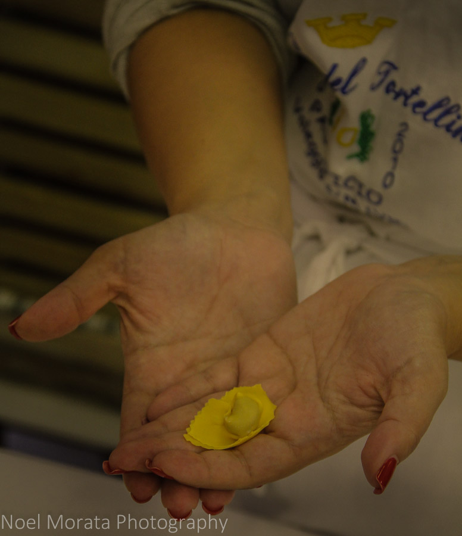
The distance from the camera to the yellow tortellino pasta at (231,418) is 374 millimeters.
